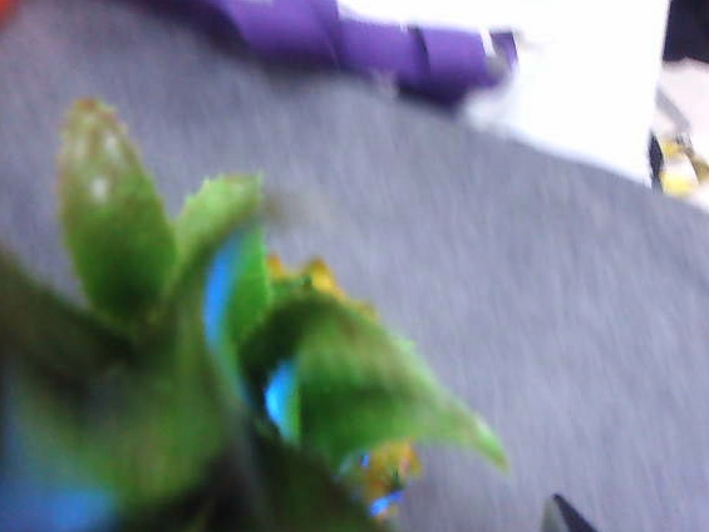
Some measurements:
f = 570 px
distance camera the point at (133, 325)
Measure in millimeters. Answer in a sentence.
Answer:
From where the picture was taken, the point at (133, 325) is about 127 millimeters away.
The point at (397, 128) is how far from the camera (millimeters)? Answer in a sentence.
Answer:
The depth of the point at (397, 128) is 309 millimeters.
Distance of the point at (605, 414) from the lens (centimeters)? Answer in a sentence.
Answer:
The distance from the camera to the point at (605, 414) is 26.1 centimeters.
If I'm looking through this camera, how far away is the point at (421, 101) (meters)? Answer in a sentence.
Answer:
Relative to the camera, the point at (421, 101) sits at a depth of 0.320 meters.
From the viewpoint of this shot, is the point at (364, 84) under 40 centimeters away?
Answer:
yes
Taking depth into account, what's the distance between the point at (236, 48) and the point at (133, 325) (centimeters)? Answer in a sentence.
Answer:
Measured point to point, the point at (236, 48) and the point at (133, 325) are 22.1 centimeters apart.
